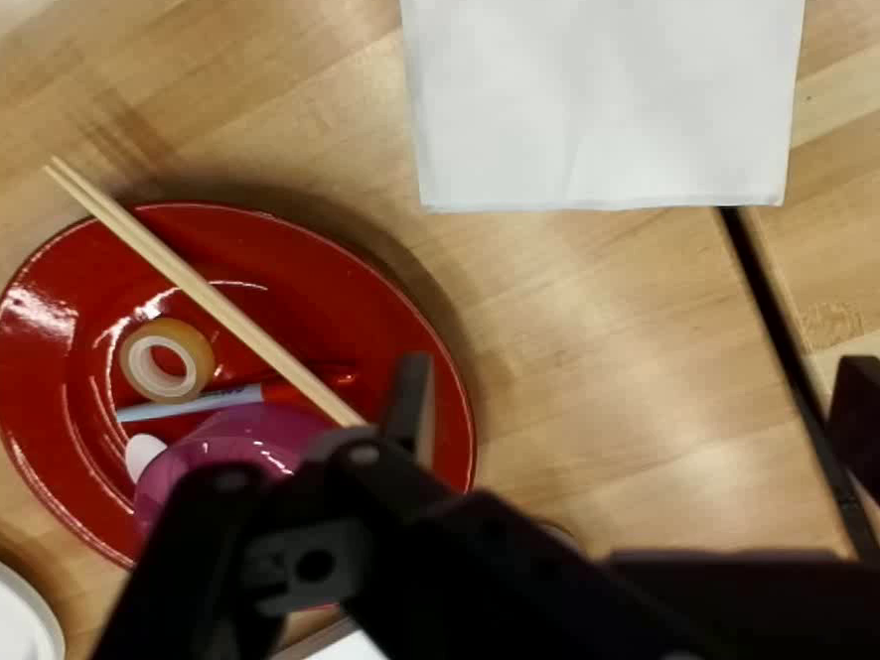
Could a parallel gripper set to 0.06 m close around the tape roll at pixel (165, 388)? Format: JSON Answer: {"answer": true}
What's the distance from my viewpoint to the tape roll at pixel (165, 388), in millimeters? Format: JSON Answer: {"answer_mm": 388}
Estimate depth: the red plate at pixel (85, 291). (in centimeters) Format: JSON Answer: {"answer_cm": 36.1}
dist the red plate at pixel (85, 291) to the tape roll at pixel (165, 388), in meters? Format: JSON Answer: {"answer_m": 0.064}
